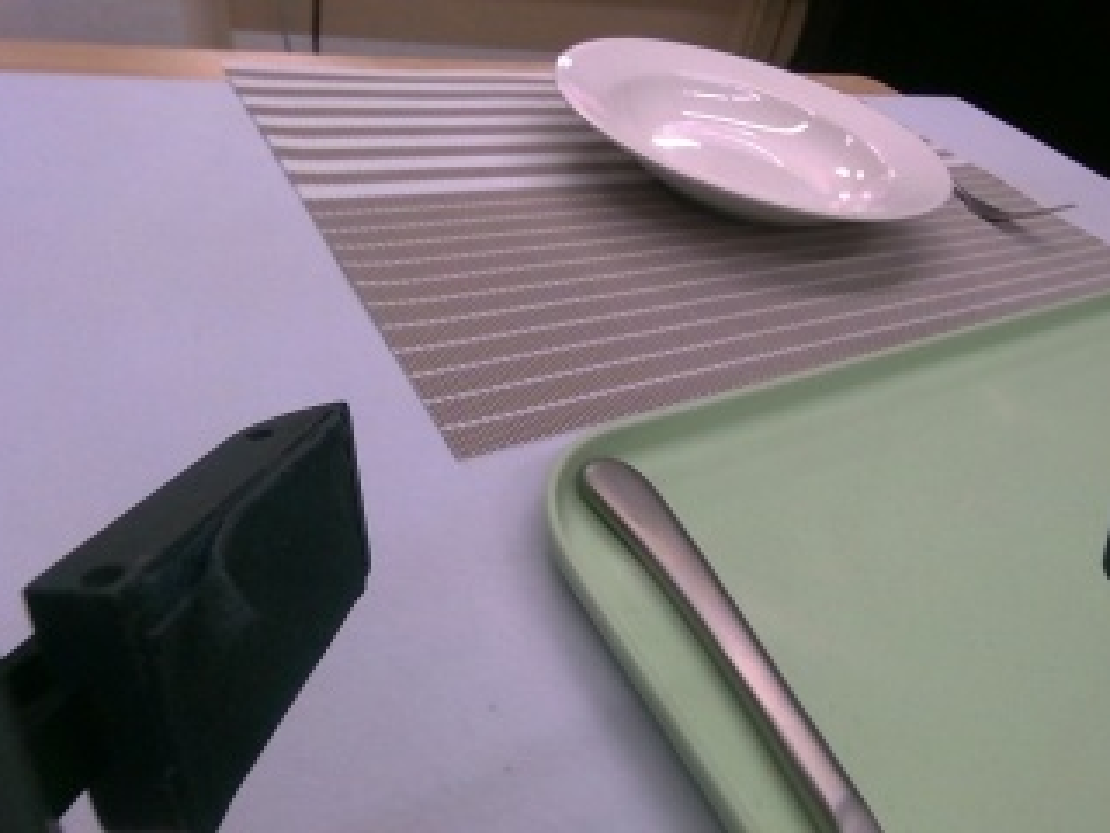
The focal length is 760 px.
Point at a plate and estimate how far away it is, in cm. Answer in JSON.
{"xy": [754, 140], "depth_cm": 44.8}
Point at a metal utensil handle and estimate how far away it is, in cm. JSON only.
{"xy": [615, 491], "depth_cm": 20.6}
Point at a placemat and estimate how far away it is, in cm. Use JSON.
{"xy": [581, 303], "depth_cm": 28.8}
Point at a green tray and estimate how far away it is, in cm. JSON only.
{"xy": [886, 487], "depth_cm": 24.5}
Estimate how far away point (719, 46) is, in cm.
191.2
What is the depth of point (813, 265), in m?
0.360
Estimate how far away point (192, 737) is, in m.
0.061
